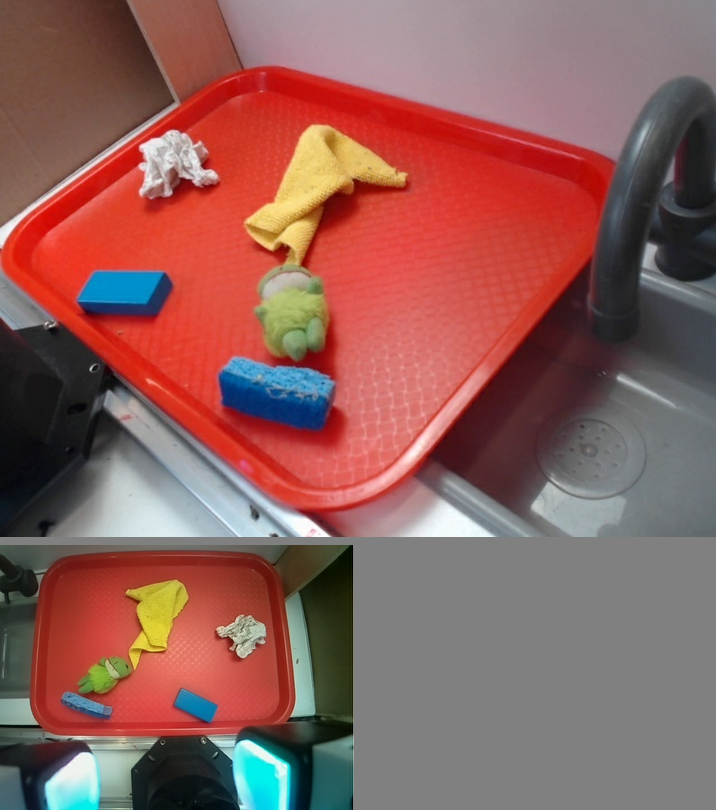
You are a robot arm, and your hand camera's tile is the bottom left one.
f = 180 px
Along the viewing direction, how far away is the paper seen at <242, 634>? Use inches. 10.6 in
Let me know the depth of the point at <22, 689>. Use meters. 0.286 m
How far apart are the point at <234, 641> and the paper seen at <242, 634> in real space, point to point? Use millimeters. 15 mm
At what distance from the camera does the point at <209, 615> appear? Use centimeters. 30.2 cm
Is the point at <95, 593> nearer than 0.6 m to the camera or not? Yes
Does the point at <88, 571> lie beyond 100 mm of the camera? Yes
